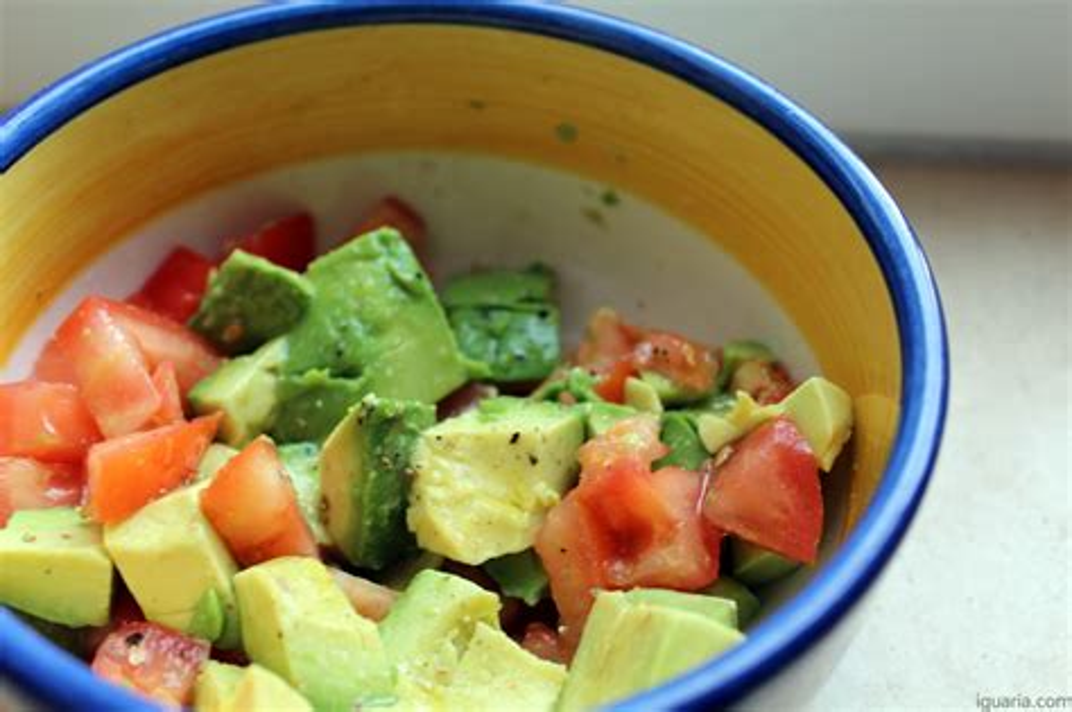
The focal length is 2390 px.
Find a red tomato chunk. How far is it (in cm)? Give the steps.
Position in the image: (770, 491)
Opposite edges: (754, 430), (788, 557)
Size in pixels = sqrt((788 - 754)^2 + (557 - 430)^2) = 131 px
Actual size ≈ 1.8 cm
Depth = focal length * actual size / size in pixels = 2390 * 1.8 / 131 = 32.8 cm
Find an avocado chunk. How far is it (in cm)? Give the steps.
Position in the image: (378, 322)
Opposite edges: (320, 258), (446, 394)
Size in pixels = sqrt((446 - 320)^2 + (394 - 258)^2) = 185 px
Actual size ≈ 2.8 cm
Depth = focal length * actual size / size in pixels = 2390 * 2.8 / 185 = 36.2 cm
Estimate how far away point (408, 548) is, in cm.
34.3
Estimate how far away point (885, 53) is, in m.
0.421
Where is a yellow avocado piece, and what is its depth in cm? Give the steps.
Position in the image: (491, 478)
Opposite edges: (417, 541), (571, 410)
Size in pixels = sqrt((571 - 417)^2 + (541 - 410)^2) = 202 px
Actual size ≈ 2.9 cm
Depth = focal length * actual size / size in pixels = 2390 * 2.9 / 202 = 34.3 cm
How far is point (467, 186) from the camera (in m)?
0.391
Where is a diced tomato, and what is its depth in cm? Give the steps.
Position in the image: (625, 525)
Opposite edges: (564, 643), (666, 448)
Size in pixels = sqrt((666 - 564)^2 + (643 - 448)^2) = 220 px
Actual size ≈ 3.1 cm
Depth = focal length * actual size / size in pixels = 2390 * 3.1 / 220 = 33.7 cm
